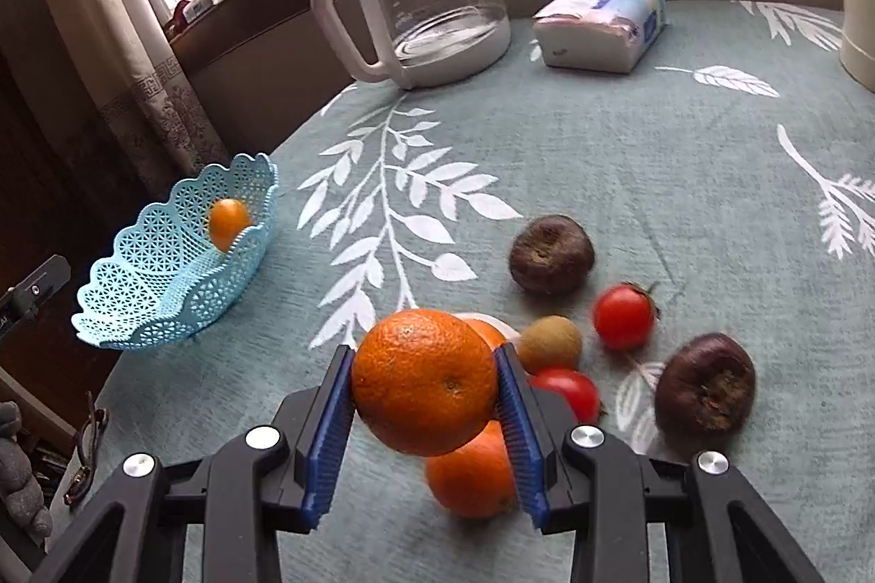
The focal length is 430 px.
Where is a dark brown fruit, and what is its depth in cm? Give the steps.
Pixel: (551, 256)
Edges: (510, 255), (594, 255)
Size in pixels = 594 − 510 = 84 px
Actual size ≈ 4.2 cm
Distance from the camera = focal length × actual size ÷ size in pixels = 430 × 4.2 ÷ 84 = 21.5 cm
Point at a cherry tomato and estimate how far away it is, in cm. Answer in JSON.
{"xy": [624, 316], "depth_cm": 16.2}
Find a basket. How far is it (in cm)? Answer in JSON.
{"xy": [163, 284], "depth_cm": 35.1}
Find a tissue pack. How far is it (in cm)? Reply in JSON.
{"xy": [601, 26], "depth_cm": 30.6}
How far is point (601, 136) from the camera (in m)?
0.269
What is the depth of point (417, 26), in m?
0.424
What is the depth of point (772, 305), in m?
0.147
